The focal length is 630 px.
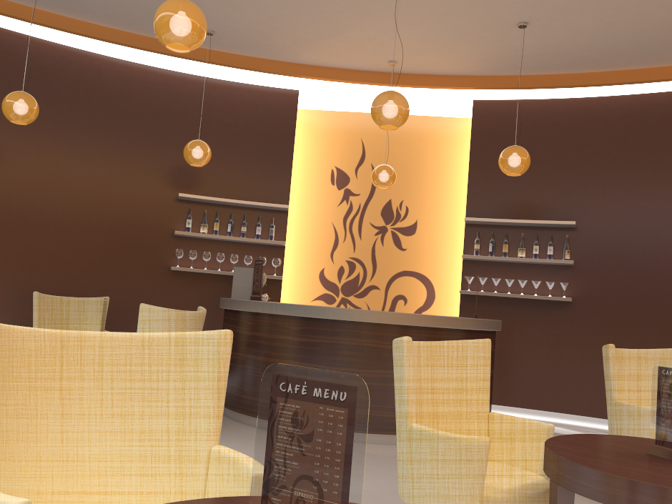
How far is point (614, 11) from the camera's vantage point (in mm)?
5783

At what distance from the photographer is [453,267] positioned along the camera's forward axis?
847 centimetres

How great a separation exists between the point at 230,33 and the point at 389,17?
184cm

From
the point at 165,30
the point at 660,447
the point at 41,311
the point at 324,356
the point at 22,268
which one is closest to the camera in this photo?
the point at 660,447

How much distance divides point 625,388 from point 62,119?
6314 mm

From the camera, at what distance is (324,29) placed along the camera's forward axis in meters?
6.70

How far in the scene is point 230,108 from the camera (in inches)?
312

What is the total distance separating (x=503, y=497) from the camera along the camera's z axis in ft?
7.76

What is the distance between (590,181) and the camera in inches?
289

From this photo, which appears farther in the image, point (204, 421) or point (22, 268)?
point (22, 268)

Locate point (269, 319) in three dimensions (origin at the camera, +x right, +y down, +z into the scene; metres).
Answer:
(-0.58, 0.59, 5.56)

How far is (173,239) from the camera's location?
7.65 m

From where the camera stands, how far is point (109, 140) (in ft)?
24.4

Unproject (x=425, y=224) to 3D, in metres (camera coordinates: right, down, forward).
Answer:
(1.21, -0.38, 8.55)

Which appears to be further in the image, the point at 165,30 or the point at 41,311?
the point at 41,311

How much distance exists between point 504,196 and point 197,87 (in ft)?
13.1

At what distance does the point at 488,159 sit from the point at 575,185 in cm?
107

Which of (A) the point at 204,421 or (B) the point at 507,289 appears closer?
(A) the point at 204,421

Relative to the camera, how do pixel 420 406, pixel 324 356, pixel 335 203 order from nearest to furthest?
1. pixel 420 406
2. pixel 324 356
3. pixel 335 203

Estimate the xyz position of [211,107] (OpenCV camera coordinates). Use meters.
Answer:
(-1.54, -1.79, 7.88)

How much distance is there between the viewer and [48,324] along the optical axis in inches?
248

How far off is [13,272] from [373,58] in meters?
4.66

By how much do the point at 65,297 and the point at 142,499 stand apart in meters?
5.08
